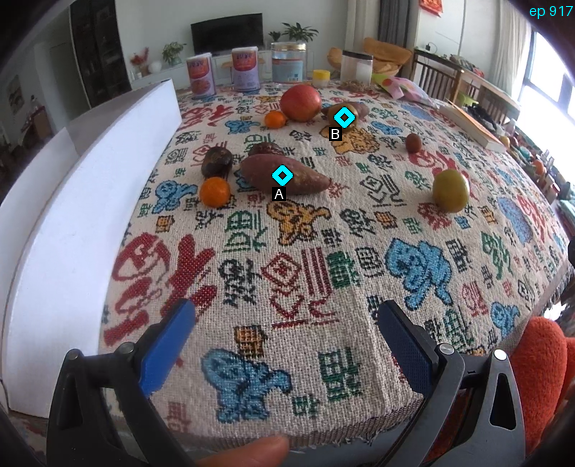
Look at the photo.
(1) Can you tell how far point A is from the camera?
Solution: The camera is 20.7 centimetres from point A.
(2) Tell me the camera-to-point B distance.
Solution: Roughly 29.3 centimetres.
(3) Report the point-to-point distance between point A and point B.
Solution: Straight line: 17.6 centimetres.
